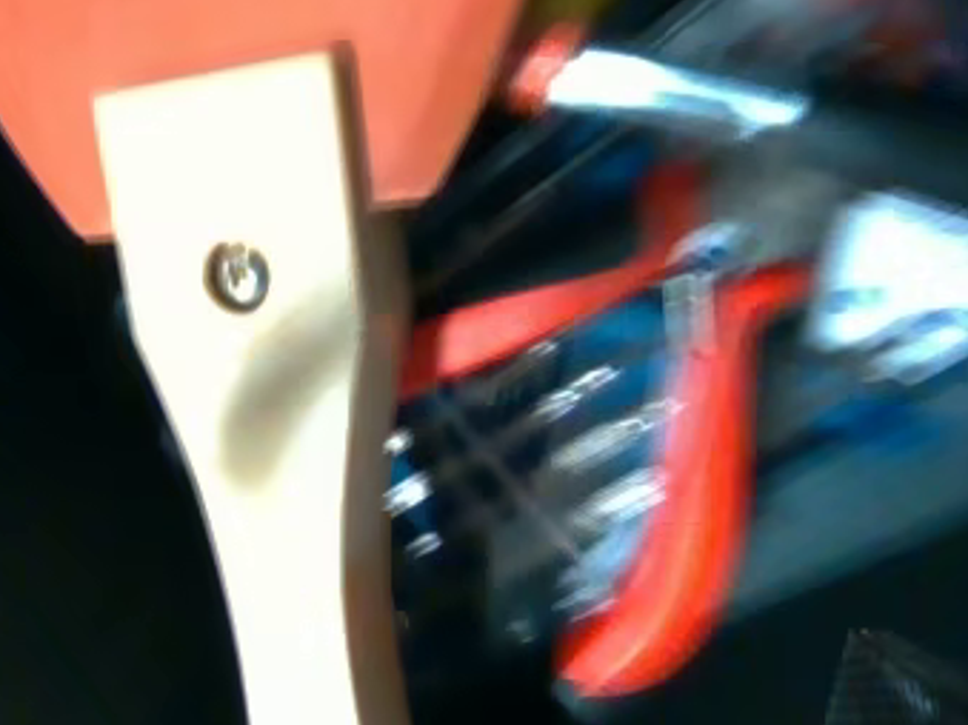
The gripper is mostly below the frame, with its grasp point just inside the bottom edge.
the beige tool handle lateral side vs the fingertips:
left
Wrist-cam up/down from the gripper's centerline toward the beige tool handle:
up
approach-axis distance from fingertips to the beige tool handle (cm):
4.0
